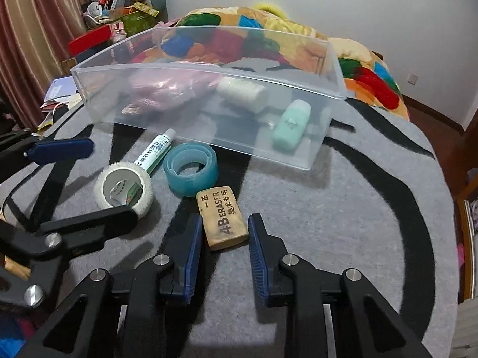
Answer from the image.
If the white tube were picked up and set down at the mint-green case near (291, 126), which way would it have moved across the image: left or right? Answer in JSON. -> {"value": "right"}
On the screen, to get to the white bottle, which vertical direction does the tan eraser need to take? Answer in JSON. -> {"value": "up"}
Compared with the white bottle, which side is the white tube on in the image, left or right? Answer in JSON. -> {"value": "left"}
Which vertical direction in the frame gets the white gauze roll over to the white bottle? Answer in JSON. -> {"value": "up"}
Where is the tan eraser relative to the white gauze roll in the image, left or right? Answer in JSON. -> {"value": "right"}
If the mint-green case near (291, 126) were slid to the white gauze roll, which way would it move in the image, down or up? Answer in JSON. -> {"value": "down"}
